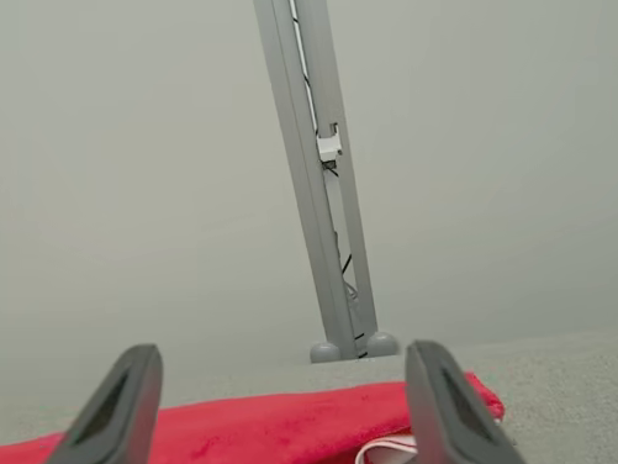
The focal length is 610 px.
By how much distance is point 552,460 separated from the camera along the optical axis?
0.297 m

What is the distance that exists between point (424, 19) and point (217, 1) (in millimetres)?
208

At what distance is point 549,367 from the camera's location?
1.289 ft

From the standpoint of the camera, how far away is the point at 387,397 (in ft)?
1.002

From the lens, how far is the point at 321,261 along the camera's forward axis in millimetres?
716

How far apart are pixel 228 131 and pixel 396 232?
0.219 metres

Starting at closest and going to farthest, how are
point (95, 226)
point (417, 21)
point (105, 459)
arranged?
point (105, 459)
point (417, 21)
point (95, 226)

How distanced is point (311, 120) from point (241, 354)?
0.981 feet

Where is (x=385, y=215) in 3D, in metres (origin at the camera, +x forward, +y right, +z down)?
(0.698, 0.085, -0.017)

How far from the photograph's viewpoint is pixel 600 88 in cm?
63.6

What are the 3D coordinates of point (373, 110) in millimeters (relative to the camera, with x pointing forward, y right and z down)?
(667, 66, -126)

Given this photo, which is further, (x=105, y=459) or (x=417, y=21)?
(x=417, y=21)

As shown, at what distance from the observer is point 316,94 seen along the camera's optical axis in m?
0.670

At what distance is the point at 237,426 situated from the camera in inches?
11.83

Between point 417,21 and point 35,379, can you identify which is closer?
point 417,21

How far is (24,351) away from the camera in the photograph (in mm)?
782

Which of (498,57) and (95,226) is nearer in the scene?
(498,57)

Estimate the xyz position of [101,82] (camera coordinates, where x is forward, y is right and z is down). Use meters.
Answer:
(0.674, -0.227, -0.162)

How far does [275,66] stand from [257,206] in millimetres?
151

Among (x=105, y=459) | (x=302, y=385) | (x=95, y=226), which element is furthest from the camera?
(x=95, y=226)

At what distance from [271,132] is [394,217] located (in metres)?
0.166

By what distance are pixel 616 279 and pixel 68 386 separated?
692mm

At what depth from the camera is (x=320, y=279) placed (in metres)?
0.723
